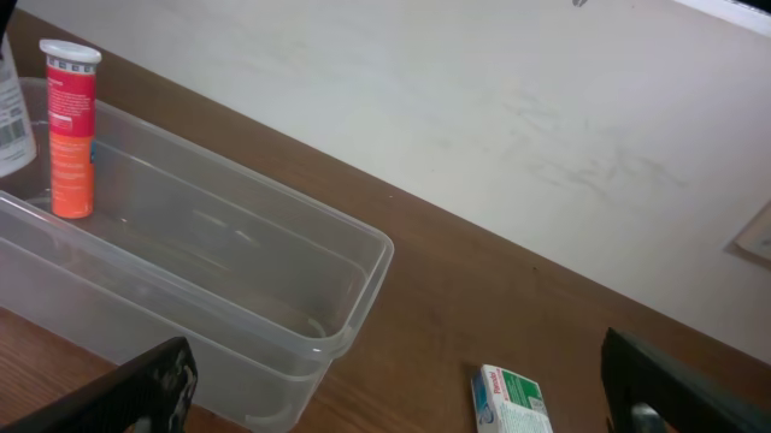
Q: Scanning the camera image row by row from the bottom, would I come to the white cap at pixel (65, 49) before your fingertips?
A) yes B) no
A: B
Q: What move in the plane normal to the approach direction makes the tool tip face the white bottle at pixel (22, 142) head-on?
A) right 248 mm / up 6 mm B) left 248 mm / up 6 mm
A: B
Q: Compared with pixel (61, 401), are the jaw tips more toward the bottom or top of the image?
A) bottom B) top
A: B
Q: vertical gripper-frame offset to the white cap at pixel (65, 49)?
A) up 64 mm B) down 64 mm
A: A
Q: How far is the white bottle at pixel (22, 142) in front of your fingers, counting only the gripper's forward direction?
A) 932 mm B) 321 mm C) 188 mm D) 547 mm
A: C
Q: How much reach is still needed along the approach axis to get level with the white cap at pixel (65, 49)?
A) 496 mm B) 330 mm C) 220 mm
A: C
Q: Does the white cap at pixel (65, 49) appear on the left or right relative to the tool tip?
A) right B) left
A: B
